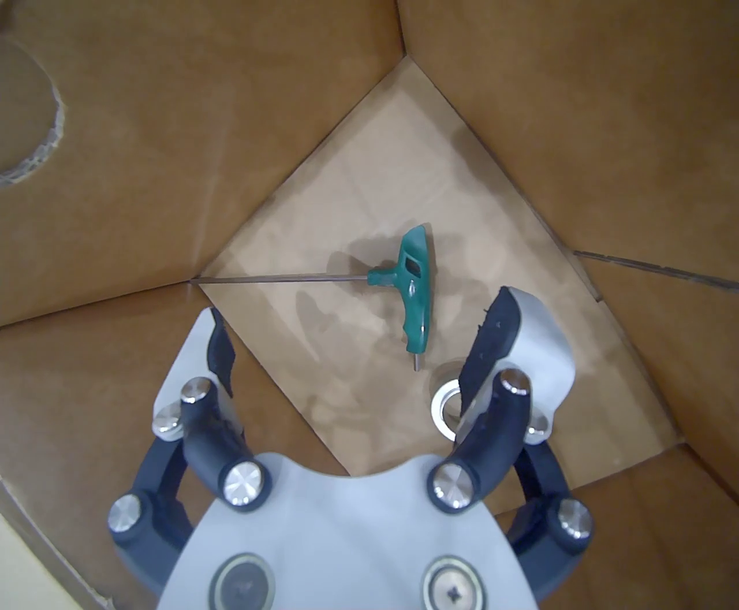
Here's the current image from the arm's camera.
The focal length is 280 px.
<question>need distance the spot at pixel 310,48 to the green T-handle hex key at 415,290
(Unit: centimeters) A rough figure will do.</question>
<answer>12 cm</answer>
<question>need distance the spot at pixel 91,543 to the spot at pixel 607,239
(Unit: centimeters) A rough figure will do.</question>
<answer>26 cm</answer>
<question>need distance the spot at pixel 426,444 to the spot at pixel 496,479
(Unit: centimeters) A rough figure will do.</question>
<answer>16 cm</answer>
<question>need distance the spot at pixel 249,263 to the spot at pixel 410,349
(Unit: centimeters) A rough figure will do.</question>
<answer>13 cm</answer>
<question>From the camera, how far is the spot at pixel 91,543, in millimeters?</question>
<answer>107 mm</answer>
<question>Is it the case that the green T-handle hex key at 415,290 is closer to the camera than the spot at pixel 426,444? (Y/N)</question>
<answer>Y</answer>
